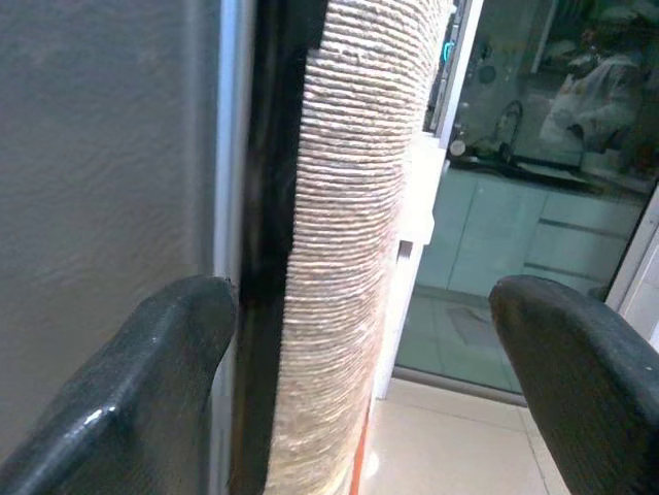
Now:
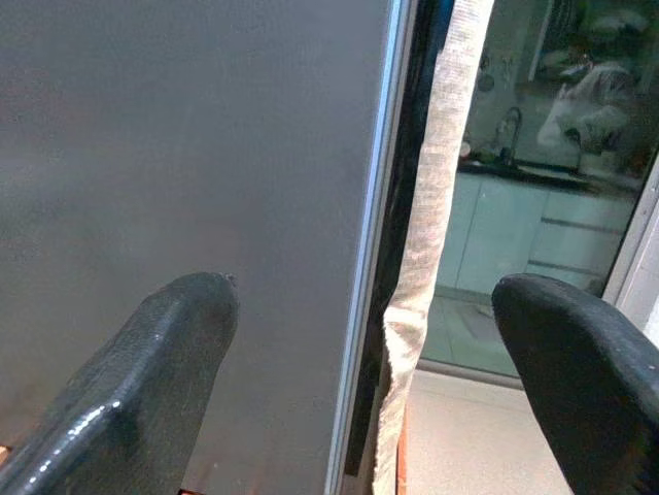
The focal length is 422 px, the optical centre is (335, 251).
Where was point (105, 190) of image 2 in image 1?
out of view
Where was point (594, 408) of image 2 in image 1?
on the gripper
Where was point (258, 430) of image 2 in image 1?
out of view
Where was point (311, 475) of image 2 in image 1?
out of view
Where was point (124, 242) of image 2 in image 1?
out of view
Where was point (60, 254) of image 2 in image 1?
out of view
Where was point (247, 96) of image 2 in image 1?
out of view
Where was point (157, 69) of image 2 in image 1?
out of view
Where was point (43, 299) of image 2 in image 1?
out of view
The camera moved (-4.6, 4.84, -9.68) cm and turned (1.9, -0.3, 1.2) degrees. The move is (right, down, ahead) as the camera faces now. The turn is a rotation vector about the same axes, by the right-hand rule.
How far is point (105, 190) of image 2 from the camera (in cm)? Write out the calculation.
Match in image 1: out of view, so can't triangulate
Depth by eye ≈ 21.3 cm
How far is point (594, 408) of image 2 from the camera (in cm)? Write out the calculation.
Match in image 1: it moves with the camera, so can't triangulate
Depth by eye ≈ 6.7 cm
